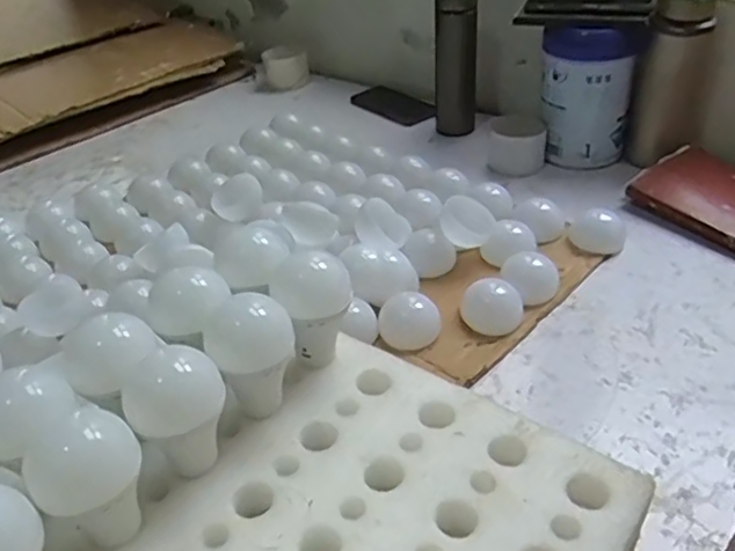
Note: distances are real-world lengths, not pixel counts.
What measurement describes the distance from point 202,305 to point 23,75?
984 mm

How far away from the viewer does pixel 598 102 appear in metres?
0.93

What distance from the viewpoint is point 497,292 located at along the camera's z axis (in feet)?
2.37

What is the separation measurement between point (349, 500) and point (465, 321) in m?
0.30

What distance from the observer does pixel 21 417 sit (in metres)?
0.44

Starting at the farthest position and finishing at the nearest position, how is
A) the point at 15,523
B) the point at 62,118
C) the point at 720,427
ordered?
the point at 62,118 → the point at 720,427 → the point at 15,523

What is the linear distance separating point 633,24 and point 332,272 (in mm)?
585

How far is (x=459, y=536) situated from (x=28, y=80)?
1182 mm

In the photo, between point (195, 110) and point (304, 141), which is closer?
point (304, 141)

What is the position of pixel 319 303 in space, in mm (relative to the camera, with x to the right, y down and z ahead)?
(-38, 23, 546)

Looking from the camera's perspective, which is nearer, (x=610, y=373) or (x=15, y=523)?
(x=15, y=523)

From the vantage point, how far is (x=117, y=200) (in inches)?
38.13

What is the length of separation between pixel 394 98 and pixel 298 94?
0.593 ft

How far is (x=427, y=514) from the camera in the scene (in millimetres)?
464

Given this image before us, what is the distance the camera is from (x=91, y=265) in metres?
0.84

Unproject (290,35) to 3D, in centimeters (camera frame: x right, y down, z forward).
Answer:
(-15.9, -49.5, 141.9)

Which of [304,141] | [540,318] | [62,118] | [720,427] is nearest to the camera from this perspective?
[720,427]

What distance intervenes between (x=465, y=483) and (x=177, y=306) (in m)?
0.25

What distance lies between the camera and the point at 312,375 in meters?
0.58

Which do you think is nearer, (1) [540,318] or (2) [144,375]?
(2) [144,375]

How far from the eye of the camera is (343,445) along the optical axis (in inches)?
20.25

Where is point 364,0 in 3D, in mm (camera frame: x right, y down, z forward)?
(-5, -494, 1236)

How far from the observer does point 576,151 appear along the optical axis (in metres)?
0.97
